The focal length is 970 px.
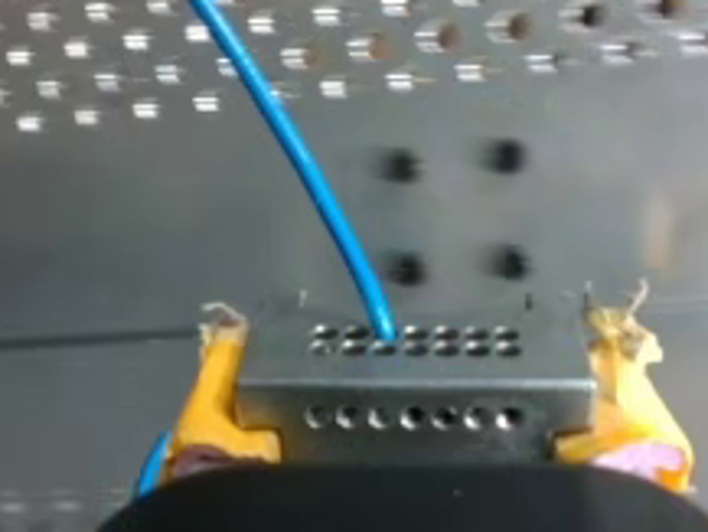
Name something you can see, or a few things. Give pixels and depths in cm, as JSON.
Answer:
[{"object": "connector", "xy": [409, 376], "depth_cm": 11.8}]

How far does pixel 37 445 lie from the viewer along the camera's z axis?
334 millimetres

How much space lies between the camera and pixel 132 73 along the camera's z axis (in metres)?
0.303

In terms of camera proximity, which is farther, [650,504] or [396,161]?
[396,161]

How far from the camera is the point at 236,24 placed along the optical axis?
291mm

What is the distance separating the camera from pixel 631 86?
0.262 metres

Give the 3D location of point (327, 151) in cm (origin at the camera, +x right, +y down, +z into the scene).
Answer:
(-0.8, -3.3, 28.9)

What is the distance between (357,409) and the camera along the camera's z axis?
12.0cm

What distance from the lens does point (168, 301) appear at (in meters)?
0.312

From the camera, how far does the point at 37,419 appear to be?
332 mm

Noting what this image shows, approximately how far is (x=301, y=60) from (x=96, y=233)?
0.087m

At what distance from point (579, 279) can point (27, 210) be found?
0.175m

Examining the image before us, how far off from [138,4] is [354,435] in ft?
0.698

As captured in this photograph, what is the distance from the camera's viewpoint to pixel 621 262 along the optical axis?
0.270 meters

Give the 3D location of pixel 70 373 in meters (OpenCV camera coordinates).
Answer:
(-0.093, 0.036, 0.326)

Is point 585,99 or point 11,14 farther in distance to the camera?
point 11,14

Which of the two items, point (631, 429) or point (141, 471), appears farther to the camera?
point (141, 471)

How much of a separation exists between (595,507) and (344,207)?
0.214 meters
